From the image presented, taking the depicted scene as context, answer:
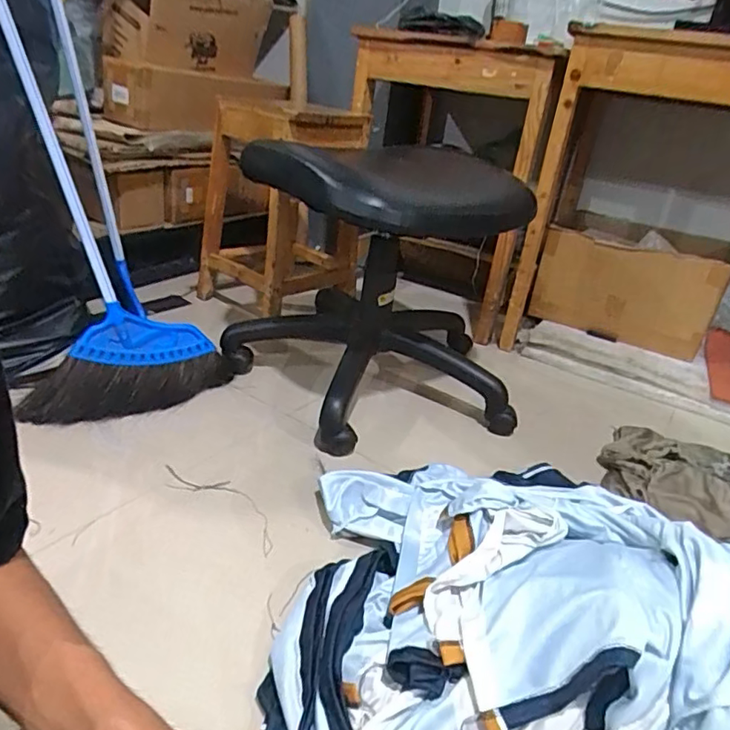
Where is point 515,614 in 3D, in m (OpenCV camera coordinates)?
(0.150, 0.248, 0.561)

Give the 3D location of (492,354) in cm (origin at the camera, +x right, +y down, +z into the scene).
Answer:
(34.6, -2.9, 153.5)

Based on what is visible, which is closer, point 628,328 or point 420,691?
point 420,691

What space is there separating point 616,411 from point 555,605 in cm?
99.0

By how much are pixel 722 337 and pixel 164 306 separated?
161.1 cm

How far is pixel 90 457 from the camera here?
3.071 ft

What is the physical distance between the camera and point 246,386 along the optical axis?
3.907 ft

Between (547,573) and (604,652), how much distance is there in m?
0.106

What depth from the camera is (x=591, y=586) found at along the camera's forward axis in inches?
21.74

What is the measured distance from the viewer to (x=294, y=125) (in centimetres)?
130.6

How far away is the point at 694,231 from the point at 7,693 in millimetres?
2037

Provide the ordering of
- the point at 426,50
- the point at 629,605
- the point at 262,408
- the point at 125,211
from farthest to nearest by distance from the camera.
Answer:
the point at 125,211 → the point at 426,50 → the point at 262,408 → the point at 629,605

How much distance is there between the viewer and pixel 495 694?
0.533m

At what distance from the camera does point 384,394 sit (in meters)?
1.239

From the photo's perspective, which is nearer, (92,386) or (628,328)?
(92,386)

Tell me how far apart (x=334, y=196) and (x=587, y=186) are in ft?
3.893

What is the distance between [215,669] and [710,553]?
549 millimetres

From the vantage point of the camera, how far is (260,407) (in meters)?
1.126

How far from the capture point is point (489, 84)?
1416 mm

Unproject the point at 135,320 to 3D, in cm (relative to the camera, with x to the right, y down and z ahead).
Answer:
(-43.8, -8.4, 107.8)

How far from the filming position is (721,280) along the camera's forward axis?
140.4 centimetres

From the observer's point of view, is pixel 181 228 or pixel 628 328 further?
pixel 181 228

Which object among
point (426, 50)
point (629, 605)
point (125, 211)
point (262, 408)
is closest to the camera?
point (629, 605)
